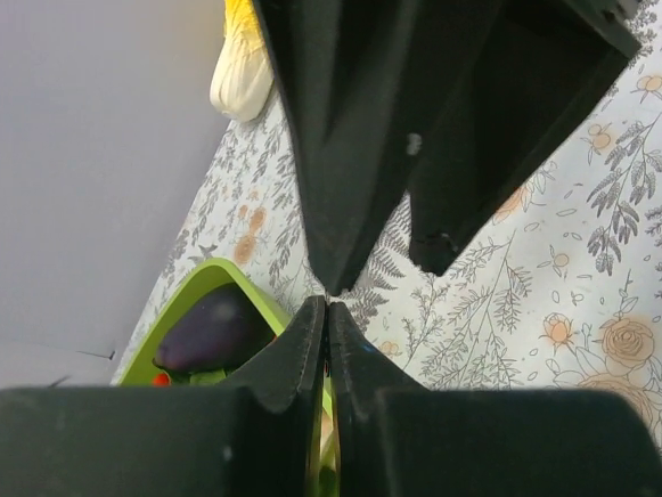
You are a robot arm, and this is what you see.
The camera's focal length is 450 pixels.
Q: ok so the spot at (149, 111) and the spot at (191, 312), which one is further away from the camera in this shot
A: The spot at (149, 111).
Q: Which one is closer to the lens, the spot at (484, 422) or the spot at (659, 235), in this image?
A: The spot at (484, 422).
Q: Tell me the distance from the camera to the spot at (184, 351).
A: 17.1 in.
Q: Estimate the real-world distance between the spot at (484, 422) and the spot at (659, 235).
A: 11.9 in.
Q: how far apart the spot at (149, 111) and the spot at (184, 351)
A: 14.7 in.
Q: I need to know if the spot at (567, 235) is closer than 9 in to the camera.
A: No.
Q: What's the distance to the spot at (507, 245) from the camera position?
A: 13.0 in.
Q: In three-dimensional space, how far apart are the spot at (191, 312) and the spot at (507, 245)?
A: 11.8 in.
